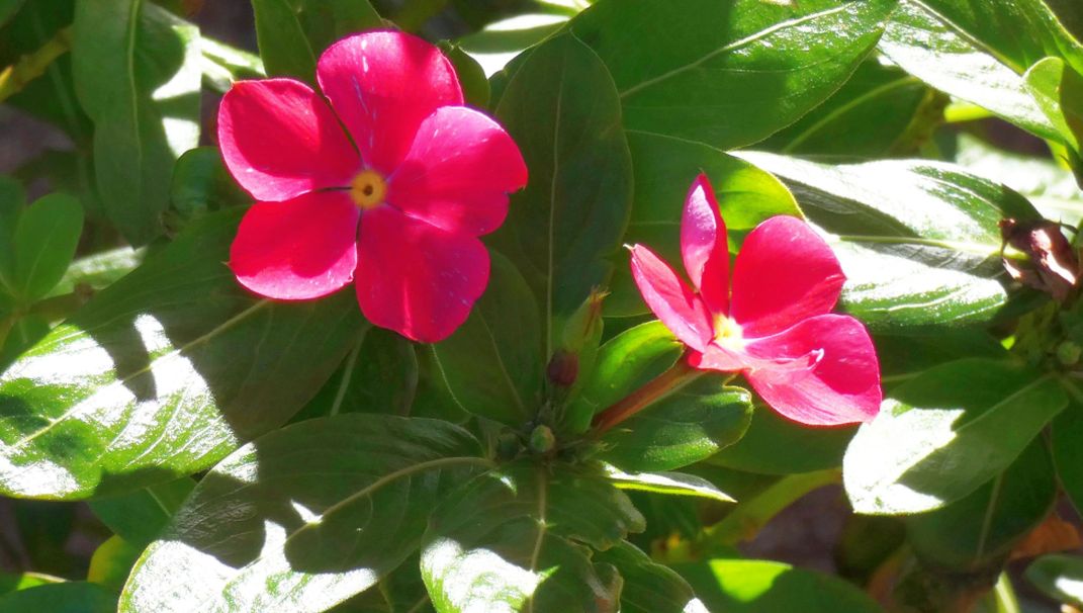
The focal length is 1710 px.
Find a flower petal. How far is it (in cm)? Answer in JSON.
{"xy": [385, 90], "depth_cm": 20.4}
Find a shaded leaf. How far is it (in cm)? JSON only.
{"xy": [946, 434], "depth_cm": 24.0}
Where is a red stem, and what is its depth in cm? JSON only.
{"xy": [644, 396], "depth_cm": 20.9}
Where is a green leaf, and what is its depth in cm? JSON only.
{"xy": [566, 178], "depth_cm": 22.4}
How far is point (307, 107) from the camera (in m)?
0.208
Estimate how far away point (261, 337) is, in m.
0.225
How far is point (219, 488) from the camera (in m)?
0.209
